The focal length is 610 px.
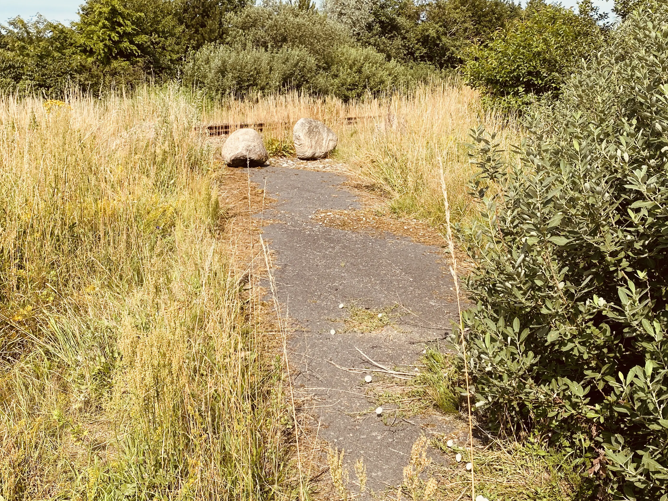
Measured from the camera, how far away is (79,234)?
457 centimetres

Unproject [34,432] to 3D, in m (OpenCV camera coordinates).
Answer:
(-1.30, 0.79, 2.75)

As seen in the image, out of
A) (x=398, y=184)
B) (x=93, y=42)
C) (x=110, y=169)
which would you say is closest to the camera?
(x=110, y=169)

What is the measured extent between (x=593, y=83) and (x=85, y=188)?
13.2 ft

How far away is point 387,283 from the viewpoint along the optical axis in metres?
4.80

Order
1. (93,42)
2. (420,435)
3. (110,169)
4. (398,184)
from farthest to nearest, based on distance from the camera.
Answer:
(93,42) → (398,184) → (110,169) → (420,435)

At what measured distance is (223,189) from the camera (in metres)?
8.37

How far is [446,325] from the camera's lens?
4.01 m

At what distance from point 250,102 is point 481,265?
42.0 feet

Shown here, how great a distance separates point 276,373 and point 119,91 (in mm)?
11724

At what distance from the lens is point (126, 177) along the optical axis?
5.65 metres

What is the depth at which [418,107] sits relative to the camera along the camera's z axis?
10.1 m

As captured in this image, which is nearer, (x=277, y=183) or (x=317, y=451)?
(x=317, y=451)

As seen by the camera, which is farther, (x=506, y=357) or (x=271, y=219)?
(x=271, y=219)

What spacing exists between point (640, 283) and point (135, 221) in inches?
153

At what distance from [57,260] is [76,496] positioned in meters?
2.32

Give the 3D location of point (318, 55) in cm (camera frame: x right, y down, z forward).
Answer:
(-46, -582, 1811)

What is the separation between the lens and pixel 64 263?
4.29 metres

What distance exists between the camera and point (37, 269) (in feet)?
13.4

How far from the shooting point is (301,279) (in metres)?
4.86

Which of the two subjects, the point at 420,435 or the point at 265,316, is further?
the point at 265,316

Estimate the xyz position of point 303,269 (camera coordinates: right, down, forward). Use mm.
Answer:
(-249, 153, 5093)

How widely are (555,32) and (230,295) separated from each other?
7.00 meters
